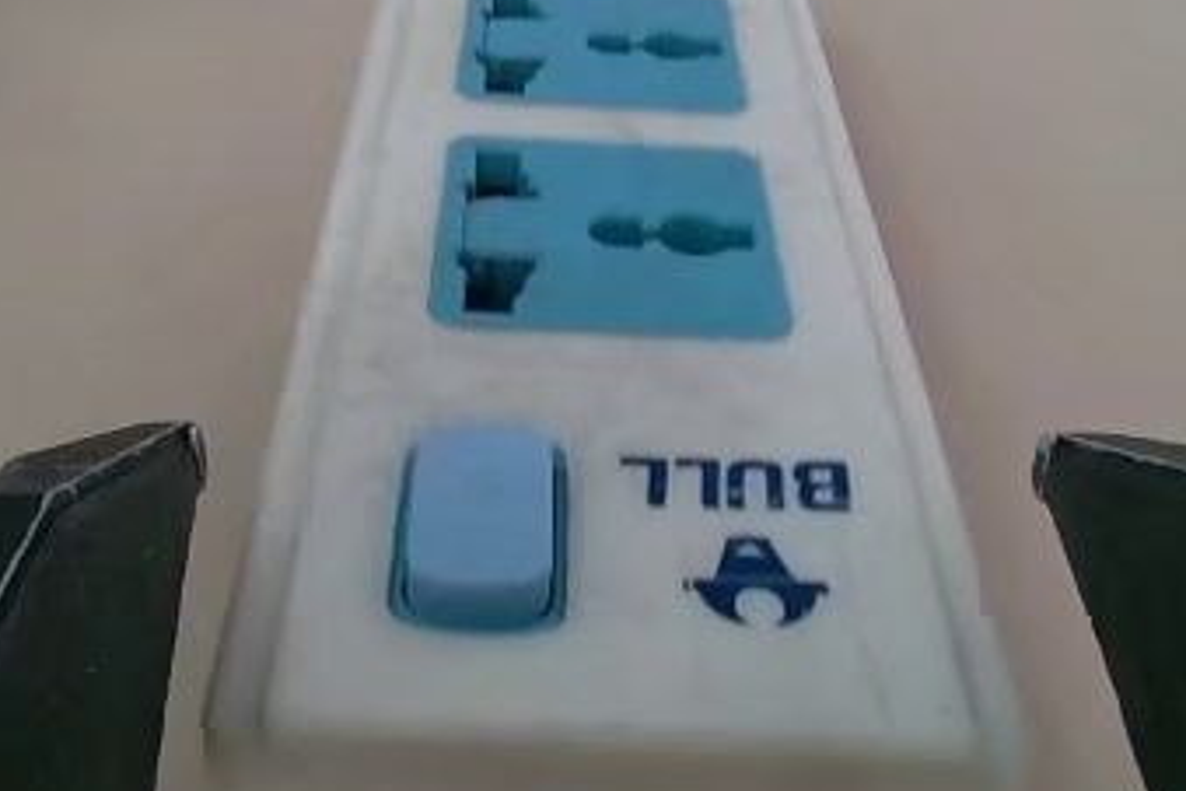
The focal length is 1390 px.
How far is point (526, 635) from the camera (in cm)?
9.5
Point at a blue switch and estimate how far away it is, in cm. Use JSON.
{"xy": [481, 526], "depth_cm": 9.9}
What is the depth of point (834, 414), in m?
0.113
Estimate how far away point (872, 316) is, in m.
0.124
